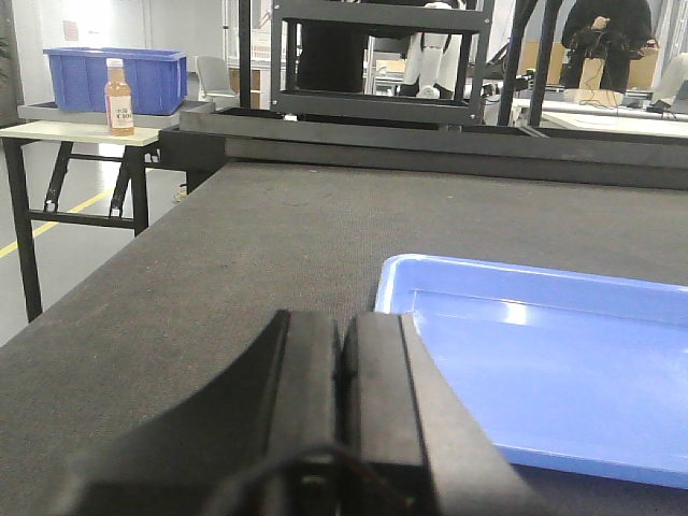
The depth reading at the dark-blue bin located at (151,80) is 1.552 m.
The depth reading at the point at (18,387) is 0.352 m.
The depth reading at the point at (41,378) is 0.362 m.
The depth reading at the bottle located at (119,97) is 1.450 m.
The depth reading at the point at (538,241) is 0.686 m.
